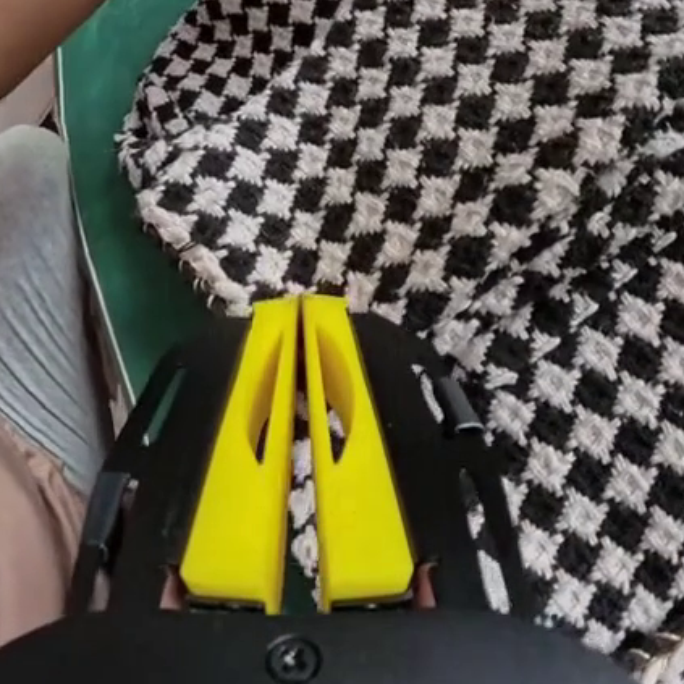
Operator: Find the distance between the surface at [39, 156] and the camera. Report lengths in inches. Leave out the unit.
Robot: 11.8
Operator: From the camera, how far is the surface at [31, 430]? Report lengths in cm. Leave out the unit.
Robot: 35.1
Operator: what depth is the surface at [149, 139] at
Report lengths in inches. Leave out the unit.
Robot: 9.8
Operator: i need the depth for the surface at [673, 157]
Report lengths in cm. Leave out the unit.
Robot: 13.0
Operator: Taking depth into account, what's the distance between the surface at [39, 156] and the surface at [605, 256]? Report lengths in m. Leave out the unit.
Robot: 0.395
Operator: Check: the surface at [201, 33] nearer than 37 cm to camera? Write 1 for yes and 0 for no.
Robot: 1
